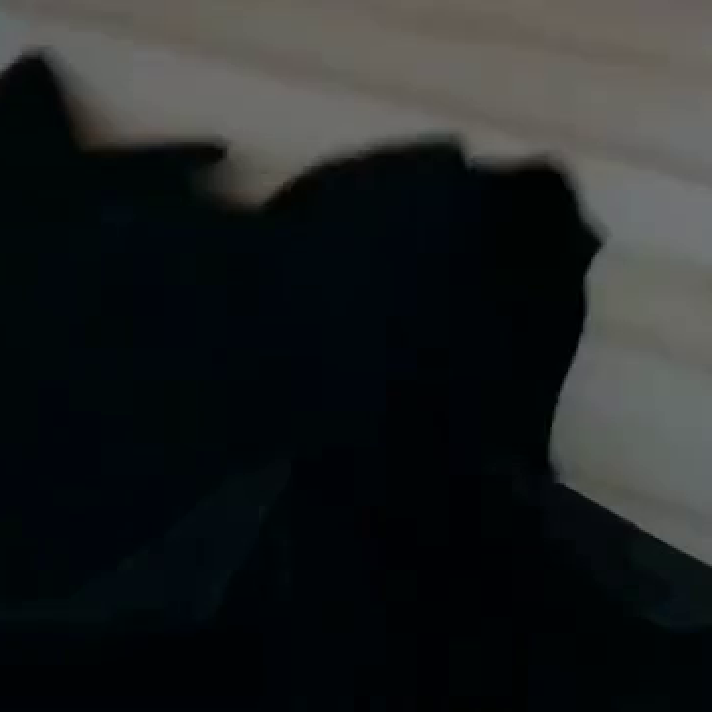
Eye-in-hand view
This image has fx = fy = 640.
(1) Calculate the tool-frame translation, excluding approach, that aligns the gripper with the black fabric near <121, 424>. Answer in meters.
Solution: 0.073 m left; 0.032 m down
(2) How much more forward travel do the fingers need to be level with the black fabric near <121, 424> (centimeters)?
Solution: 8.1 cm
